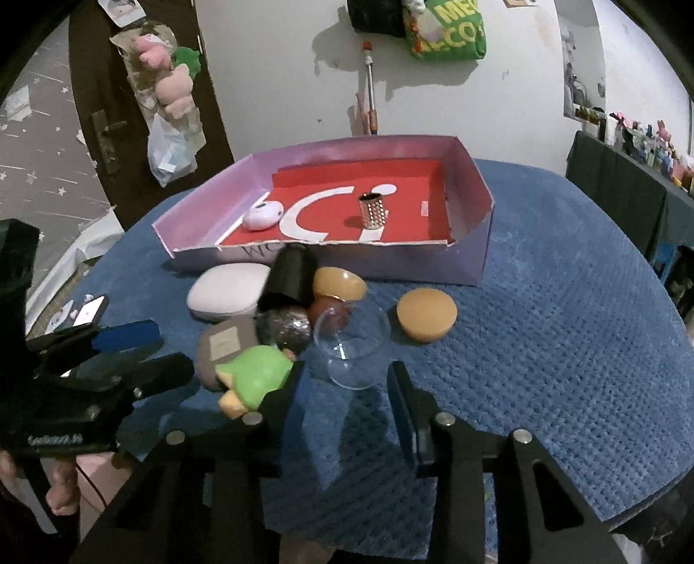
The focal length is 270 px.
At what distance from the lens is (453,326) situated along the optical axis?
16.5 centimetres

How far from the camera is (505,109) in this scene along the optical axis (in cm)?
82.5

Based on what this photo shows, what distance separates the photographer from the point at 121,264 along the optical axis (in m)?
0.340

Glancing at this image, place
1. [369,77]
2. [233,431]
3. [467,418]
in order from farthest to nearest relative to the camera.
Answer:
[369,77] > [467,418] > [233,431]

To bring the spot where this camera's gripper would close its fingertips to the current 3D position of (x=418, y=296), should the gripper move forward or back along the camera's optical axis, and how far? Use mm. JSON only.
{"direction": "forward", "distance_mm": 38}

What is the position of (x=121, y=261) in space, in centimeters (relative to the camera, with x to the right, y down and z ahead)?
(-41.3, -7.2, 35.2)

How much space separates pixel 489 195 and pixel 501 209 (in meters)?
0.157

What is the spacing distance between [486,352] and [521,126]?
1.337 m

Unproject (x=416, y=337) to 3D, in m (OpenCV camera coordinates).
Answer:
(0.041, 0.022, 0.154)

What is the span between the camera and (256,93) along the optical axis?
96.8 cm

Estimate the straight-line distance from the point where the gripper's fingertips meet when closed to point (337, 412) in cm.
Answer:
2.7

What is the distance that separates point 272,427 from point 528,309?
18.0 centimetres

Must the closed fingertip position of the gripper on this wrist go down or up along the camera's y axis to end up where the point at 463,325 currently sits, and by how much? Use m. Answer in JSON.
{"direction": "up", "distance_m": 0.020}

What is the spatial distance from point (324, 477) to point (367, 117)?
48.78 inches

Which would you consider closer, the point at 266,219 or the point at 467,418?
the point at 467,418

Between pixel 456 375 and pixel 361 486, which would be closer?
pixel 361 486

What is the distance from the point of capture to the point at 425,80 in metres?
0.831

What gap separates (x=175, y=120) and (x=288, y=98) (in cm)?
54.7

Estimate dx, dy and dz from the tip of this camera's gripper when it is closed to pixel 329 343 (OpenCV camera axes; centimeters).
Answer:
(-1.1, -1.4, 1.1)

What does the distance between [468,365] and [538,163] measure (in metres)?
1.416

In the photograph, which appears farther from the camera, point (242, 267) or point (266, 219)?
point (266, 219)

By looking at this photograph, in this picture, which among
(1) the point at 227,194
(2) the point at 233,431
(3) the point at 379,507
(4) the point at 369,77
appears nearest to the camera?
(2) the point at 233,431

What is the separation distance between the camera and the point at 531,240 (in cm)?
21.8

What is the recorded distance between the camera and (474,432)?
69 millimetres

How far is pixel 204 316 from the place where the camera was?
19.5cm

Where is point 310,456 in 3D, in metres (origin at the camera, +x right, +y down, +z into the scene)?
(-0.019, 0.081, 0.121)

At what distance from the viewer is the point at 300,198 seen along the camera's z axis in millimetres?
347
